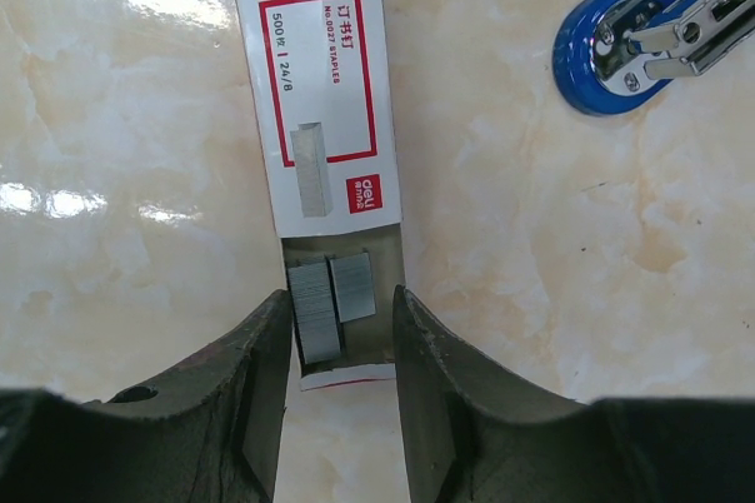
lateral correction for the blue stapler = right: 0.090m
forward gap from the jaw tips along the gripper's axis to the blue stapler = 0.049m
